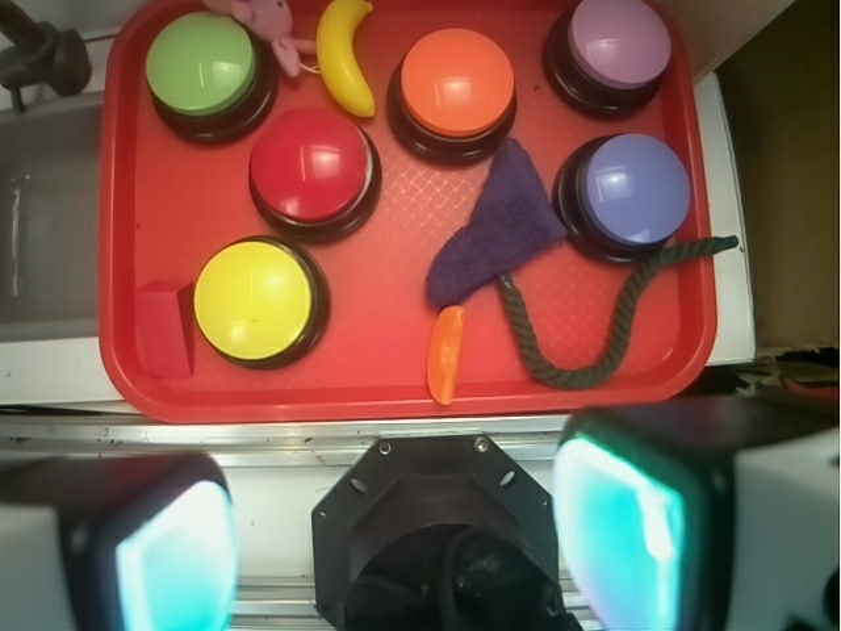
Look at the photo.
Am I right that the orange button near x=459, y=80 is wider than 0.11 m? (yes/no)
no
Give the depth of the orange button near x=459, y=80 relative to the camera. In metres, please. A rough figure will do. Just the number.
0.26
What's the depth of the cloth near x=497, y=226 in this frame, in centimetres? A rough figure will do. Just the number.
27
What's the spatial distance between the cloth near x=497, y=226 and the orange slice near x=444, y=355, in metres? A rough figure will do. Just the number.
0.09
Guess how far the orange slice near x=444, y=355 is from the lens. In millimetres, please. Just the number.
270
